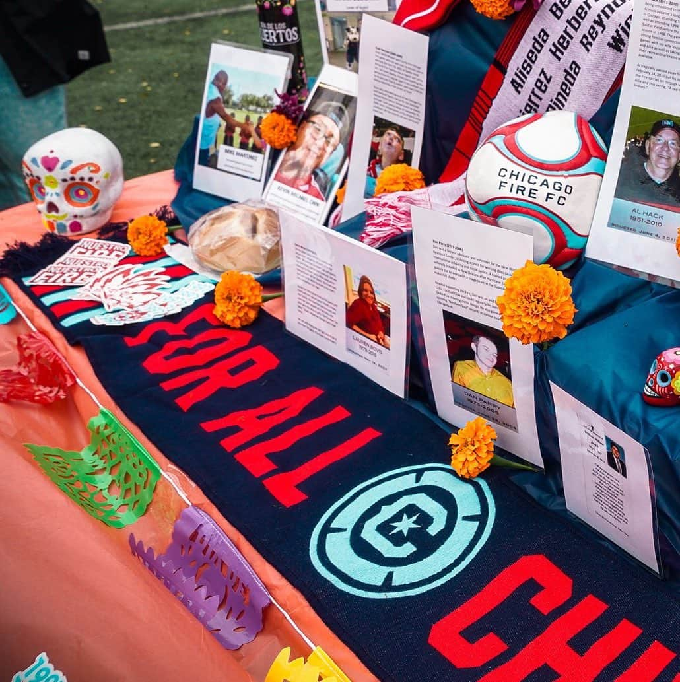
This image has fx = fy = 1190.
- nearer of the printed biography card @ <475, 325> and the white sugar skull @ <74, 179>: the printed biography card
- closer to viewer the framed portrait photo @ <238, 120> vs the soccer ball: the soccer ball
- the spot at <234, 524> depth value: 1.5 m
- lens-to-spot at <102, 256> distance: 2.0 m
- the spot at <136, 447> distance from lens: 1.6 m
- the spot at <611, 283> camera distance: 1.5 m
